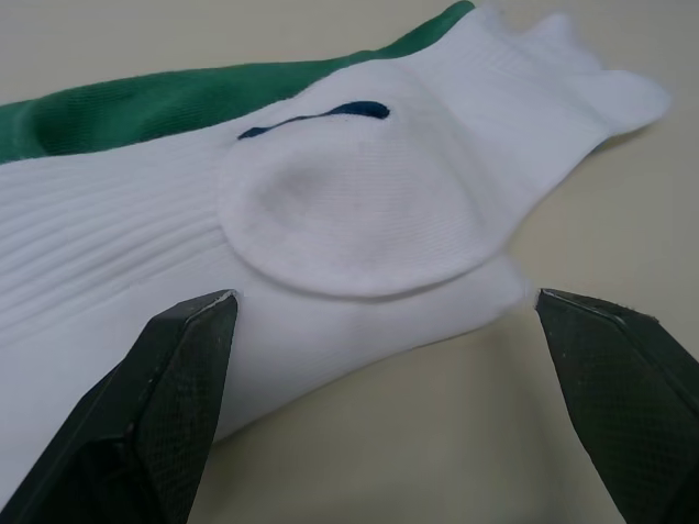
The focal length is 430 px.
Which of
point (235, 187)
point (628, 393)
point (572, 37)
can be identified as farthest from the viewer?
point (572, 37)

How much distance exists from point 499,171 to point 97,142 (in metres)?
0.124

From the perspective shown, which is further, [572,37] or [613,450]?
[572,37]

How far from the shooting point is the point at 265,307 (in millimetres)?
102

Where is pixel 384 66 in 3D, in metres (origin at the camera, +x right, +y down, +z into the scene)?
(0.011, -0.064, 0.142)

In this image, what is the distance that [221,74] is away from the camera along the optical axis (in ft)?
0.455

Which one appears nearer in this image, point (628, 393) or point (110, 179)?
point (628, 393)

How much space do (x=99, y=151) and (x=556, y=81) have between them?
16.6cm

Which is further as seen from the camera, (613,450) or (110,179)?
(110,179)

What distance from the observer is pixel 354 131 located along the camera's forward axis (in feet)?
0.345

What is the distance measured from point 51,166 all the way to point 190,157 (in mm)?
32

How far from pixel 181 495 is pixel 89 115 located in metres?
0.108

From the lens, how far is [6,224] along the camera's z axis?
93 millimetres

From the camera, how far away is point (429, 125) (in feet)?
0.411

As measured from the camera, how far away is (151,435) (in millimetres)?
60

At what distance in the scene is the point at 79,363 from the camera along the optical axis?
91mm

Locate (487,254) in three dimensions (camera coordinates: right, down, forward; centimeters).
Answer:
(3.8, -0.2, 11.8)

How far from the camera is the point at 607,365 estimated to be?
75 mm

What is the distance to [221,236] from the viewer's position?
104 mm

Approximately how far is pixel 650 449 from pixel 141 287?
0.102m

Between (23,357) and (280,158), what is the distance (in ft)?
0.228

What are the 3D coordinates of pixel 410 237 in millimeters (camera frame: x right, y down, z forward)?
(16, -6, 110)

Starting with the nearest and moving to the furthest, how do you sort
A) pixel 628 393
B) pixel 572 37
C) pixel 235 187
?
1. pixel 628 393
2. pixel 235 187
3. pixel 572 37
